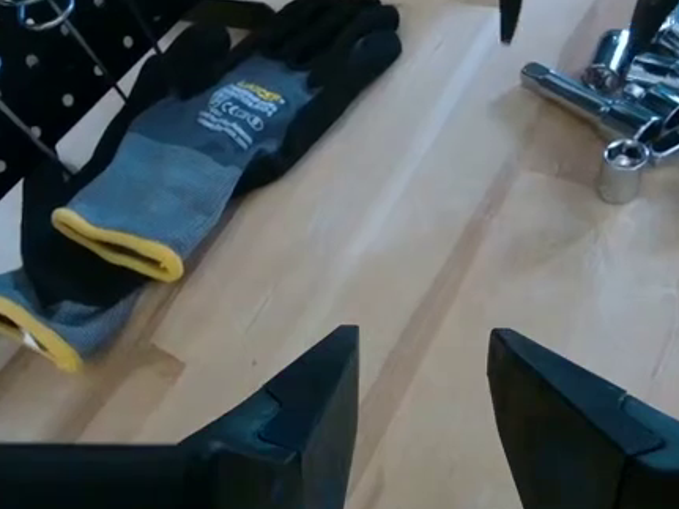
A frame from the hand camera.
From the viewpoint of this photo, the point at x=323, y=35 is 11 in away.
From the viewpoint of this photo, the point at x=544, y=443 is 3 in away.
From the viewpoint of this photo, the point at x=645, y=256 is 7 in away.
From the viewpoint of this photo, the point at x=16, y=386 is 9 in away.
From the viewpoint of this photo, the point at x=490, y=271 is 8 in away.
